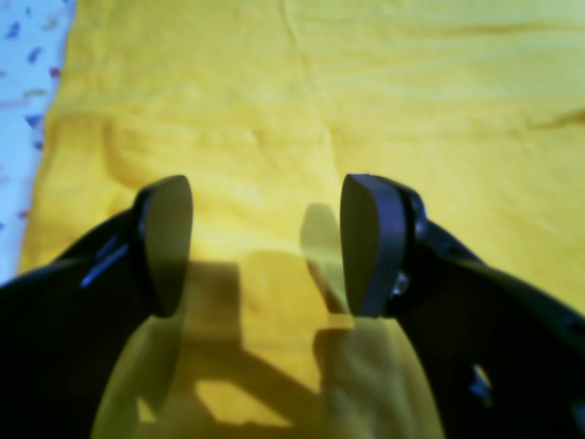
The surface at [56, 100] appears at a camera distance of 17.8 centimetres.
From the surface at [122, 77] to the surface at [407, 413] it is 21.9 centimetres.
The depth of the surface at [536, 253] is 14.4 centimetres.
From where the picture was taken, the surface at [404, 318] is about 8.8 centimetres away.
